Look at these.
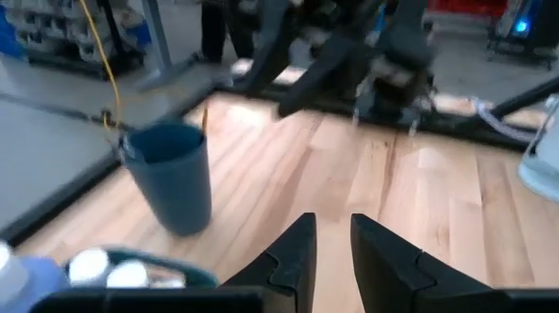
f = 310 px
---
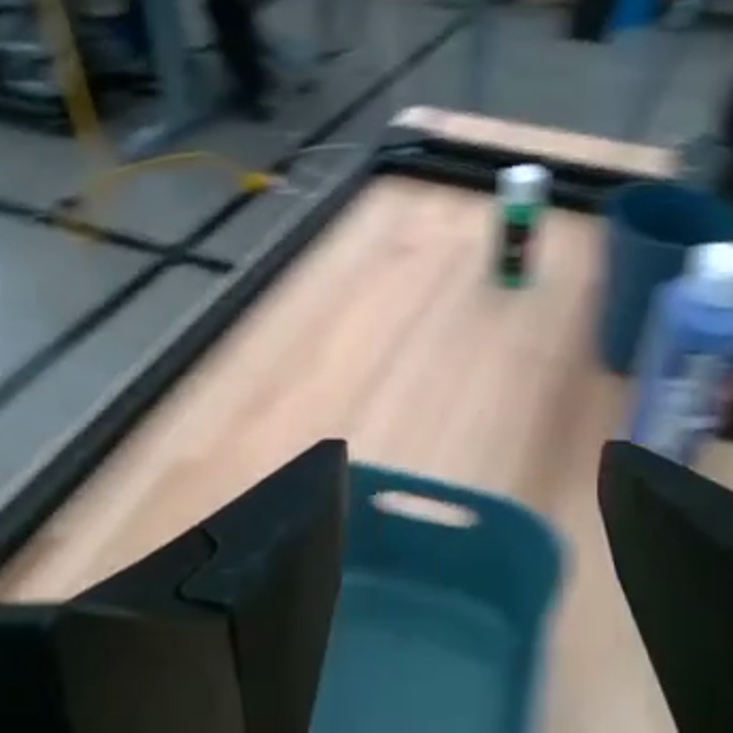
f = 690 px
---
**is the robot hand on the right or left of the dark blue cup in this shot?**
left

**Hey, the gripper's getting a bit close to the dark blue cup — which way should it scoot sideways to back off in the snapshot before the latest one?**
right

